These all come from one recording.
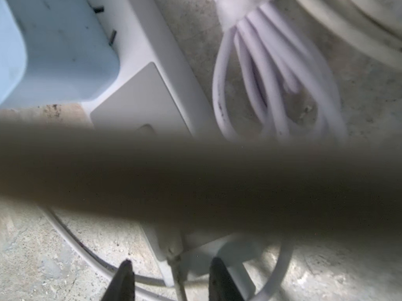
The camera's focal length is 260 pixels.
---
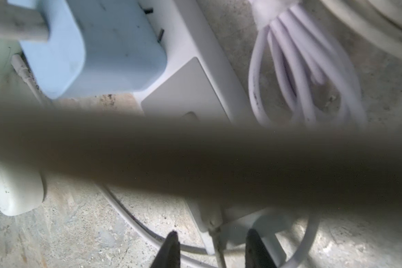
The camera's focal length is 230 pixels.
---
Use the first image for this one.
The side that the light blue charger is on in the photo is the left.
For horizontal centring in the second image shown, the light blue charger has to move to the right.
